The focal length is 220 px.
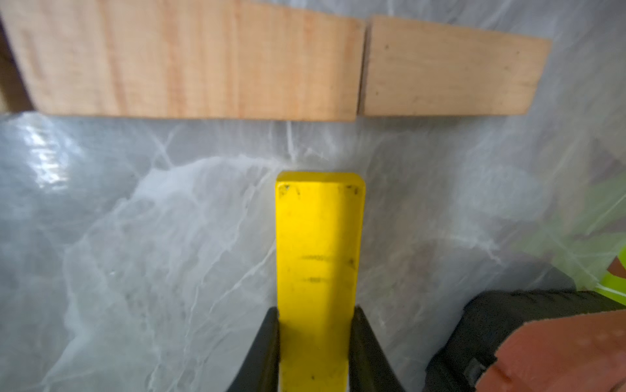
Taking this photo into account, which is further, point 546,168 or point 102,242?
point 546,168

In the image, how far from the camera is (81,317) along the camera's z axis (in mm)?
80

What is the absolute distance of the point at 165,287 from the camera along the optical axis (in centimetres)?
8.5

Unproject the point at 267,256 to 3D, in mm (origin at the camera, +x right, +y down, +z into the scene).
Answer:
(-19, 25, 94)

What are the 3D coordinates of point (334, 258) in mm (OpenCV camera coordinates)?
(8, 21, 80)

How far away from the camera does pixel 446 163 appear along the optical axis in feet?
0.344

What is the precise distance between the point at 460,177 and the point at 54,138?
0.154m

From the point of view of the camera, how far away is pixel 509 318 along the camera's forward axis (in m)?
0.138

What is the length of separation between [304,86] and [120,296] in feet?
0.313

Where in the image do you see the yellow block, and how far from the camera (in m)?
(320, 253), 0.079 m

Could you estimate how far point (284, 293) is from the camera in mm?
80

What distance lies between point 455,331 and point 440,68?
180mm

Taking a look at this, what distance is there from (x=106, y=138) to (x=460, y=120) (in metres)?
0.131

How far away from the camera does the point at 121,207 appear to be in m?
0.070

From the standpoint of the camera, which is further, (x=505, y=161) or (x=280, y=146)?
(x=505, y=161)

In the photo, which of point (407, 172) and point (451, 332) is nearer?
point (407, 172)

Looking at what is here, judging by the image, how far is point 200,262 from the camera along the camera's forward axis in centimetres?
8.6

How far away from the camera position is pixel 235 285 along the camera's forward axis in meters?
0.095
